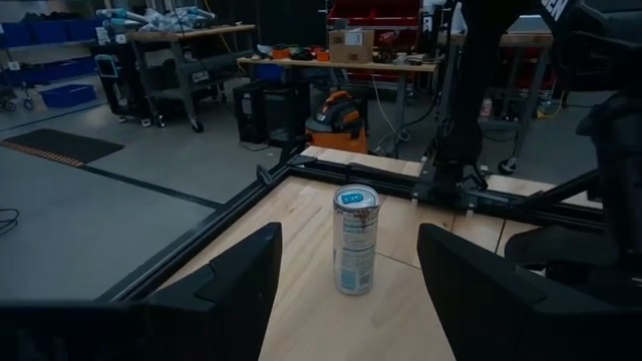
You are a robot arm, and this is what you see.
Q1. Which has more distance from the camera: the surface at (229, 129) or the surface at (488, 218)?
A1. the surface at (229, 129)

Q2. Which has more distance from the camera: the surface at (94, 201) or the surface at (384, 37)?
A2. the surface at (384, 37)

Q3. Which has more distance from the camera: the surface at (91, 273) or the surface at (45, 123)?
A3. the surface at (45, 123)

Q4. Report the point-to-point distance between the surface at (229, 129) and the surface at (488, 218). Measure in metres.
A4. 3.32 m

